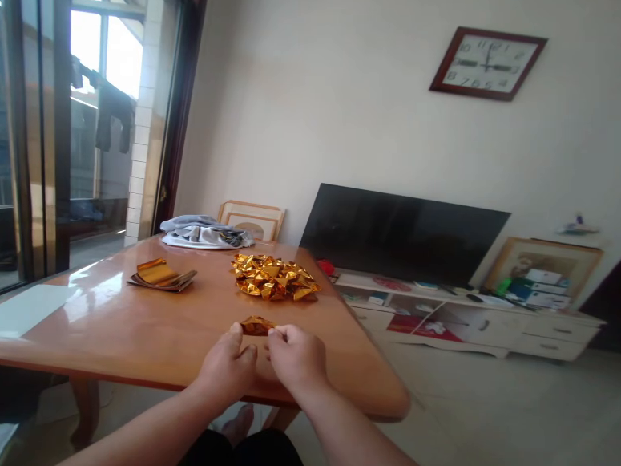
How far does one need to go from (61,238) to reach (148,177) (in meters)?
0.85

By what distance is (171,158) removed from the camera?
58.01 inches

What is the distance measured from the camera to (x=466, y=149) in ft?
6.28

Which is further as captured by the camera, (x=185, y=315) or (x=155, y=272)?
(x=155, y=272)

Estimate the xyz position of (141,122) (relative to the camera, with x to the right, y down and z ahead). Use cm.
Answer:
(-101.8, -89.2, 140.9)

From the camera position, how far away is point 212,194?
5.931ft

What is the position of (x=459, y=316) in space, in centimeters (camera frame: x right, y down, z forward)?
(104.9, 81.4, 213.4)

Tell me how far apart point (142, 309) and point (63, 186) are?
0.66 m

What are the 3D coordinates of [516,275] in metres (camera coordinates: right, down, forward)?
(1.593, 0.463, 2.479)

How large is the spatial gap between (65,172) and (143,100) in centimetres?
105.5

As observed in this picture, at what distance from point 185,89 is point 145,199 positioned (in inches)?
33.94

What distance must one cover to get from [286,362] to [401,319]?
1978 mm

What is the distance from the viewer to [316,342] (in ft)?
1.18

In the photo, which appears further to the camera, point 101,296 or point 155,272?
point 155,272

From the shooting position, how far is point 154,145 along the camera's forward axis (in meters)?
1.43

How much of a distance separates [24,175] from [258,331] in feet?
3.17

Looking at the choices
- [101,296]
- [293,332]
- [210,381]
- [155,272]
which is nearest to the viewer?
[210,381]

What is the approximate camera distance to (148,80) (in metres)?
1.27

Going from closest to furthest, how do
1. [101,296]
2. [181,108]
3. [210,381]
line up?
[210,381] < [101,296] < [181,108]

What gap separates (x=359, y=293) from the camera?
191.2cm

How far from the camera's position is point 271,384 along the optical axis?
404mm

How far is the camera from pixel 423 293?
1.86m

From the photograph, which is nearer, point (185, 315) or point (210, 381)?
point (210, 381)
